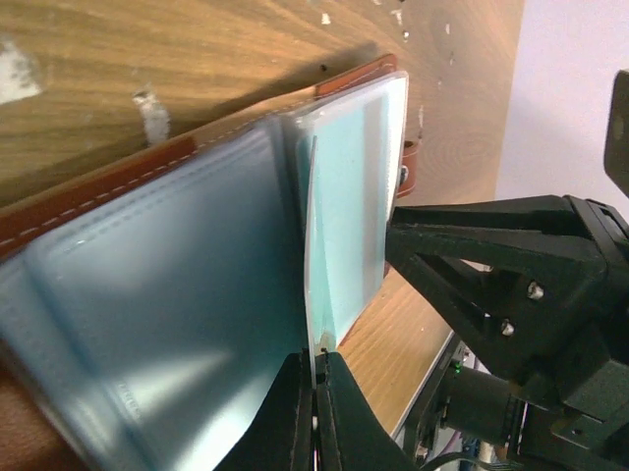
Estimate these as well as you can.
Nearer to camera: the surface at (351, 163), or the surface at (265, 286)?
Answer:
the surface at (265, 286)
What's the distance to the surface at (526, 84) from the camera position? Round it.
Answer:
54 cm
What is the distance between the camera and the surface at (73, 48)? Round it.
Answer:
6 cm
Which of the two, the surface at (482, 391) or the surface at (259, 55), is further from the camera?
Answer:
the surface at (482, 391)
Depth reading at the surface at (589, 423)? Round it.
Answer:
14 cm
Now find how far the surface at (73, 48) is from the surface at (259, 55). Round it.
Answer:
5 cm
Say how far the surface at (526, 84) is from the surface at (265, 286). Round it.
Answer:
59 cm
